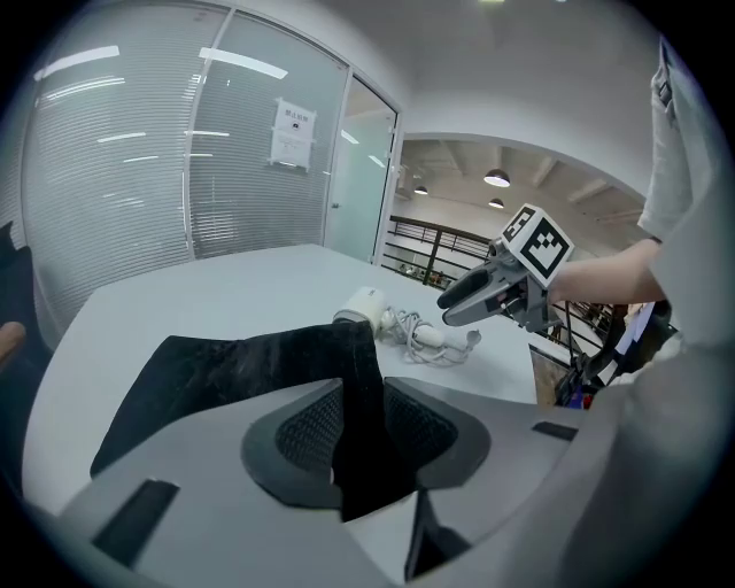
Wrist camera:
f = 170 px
Question: I need to know: is point (400,261) nearer the camera than point (353,201) is?
Answer: no

Question: Tell me the distance between the camera and point (306,206).
Answer: approx. 119.9 centimeters

Question: the depth at point (269,236)?
Answer: approx. 108.1 centimeters

Question: Need the closer of point (314,144) and point (396,299) to the camera.
Answer: point (396,299)

